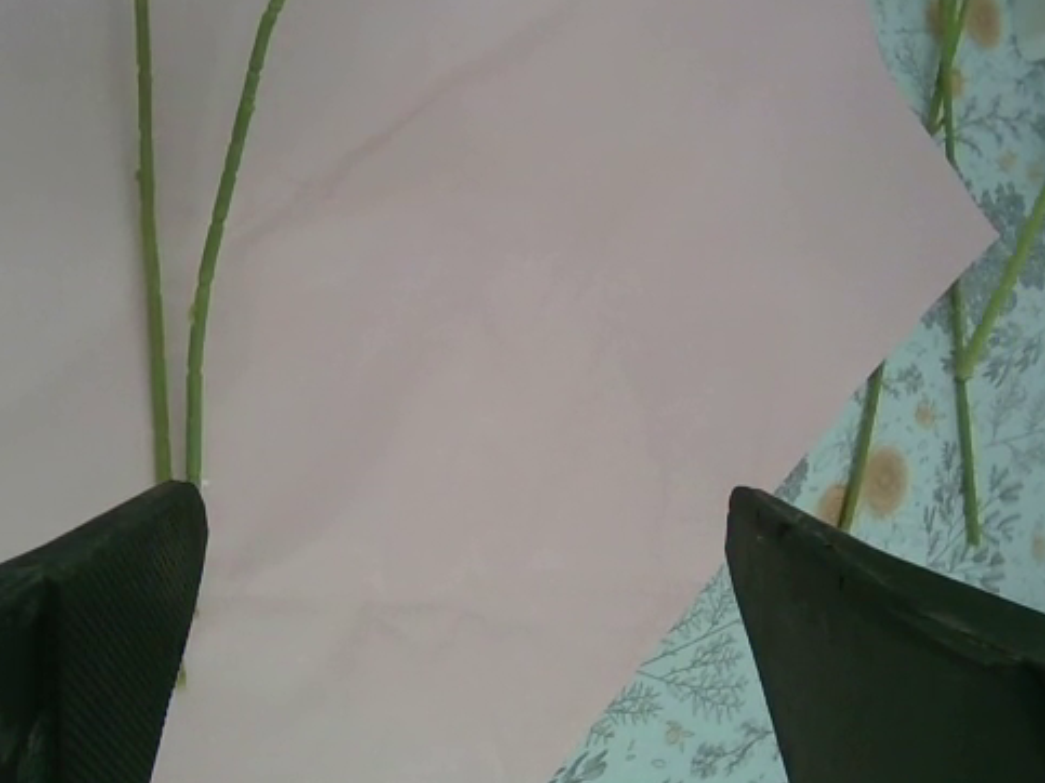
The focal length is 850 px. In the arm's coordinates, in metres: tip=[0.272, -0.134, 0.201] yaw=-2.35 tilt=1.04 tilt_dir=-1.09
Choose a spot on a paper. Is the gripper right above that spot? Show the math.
Paper: at (596, 208)
Where the gripper would land: (238, 486)
Error right in the picture ≈ 0.157 m
Error up in the picture ≈ 0.127 m
Picture right, in the arm's axes = (cos(yaw), sin(yaw)) = (cos(-2.35), sin(-2.35)) = (-0.703, -0.711)
Picture up, in the arm's axes = (-sin(yaw), cos(yaw)) = (0.711, -0.703)
Move = error right × picture right + error up × picture up = 0.157 × (-0.703, -0.711) + 0.127 × (0.711, -0.703) = (-0.020, -0.201) m
New position = tip + move = (0.272, -0.134) + (-0.020, -0.201) = (0.252, -0.335) m
Distance to move = √((-0.020)² + (-0.201)²) = 0.202 m
Lined up (within 0.02 m)? 0.202 ≥ 0.02, so no
